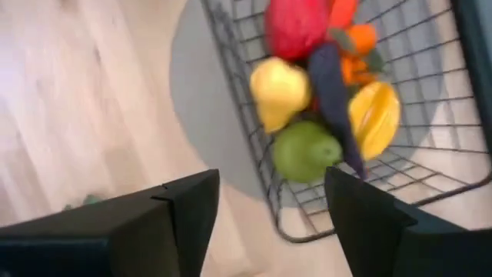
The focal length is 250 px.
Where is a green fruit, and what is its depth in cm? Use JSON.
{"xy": [308, 150], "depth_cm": 27.5}
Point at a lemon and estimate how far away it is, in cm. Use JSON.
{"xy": [280, 88], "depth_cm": 27.9}
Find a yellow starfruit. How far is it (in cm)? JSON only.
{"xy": [375, 115], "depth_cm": 28.5}
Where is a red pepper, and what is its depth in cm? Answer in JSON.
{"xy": [296, 22], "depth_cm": 27.5}
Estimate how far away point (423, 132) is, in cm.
35.7
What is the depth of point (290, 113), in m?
0.30
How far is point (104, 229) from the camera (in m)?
0.04
